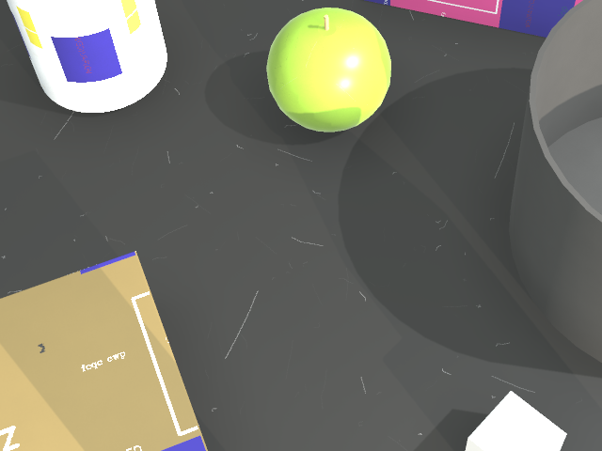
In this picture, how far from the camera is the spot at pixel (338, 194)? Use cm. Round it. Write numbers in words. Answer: sixty-one centimetres
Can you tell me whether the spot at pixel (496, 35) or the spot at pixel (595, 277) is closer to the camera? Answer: the spot at pixel (595, 277)
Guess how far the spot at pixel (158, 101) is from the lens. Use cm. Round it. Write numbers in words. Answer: sixty-six centimetres
